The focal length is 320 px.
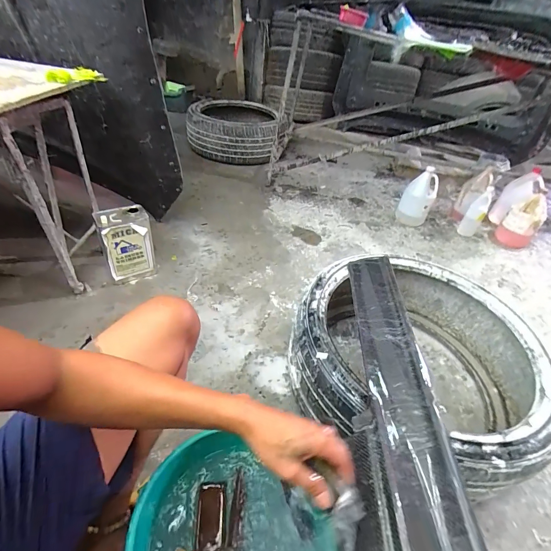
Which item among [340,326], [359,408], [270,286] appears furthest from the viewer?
[270,286]

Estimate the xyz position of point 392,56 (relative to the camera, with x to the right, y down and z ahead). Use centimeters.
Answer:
(50.3, -94.0, 135.3)

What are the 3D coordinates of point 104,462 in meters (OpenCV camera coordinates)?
(-0.236, 0.260, 0.438)

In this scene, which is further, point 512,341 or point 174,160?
point 174,160

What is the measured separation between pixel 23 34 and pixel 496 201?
2193 millimetres

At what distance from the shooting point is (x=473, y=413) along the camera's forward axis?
881 millimetres

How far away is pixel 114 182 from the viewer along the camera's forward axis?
138.5cm

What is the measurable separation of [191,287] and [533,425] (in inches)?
39.49

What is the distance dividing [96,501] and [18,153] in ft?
2.538

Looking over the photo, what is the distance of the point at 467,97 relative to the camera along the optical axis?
229.9 cm

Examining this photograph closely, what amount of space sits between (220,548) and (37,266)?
3.727 ft

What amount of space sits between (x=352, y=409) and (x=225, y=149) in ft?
5.695

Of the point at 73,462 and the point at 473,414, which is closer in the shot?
the point at 73,462

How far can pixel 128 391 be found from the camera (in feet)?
1.182

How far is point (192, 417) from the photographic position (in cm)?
37.4

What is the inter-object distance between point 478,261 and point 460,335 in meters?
0.587

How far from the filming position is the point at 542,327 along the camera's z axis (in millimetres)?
1180

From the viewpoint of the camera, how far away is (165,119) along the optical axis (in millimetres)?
1097

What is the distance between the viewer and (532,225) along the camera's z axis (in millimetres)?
1492

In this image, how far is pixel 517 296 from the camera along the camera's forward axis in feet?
4.282

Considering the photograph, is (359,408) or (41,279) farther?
(41,279)

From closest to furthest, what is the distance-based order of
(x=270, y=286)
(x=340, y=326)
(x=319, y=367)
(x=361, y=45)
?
(x=319, y=367) < (x=340, y=326) < (x=270, y=286) < (x=361, y=45)

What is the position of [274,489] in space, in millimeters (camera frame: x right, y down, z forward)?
(-2, 348, 513)
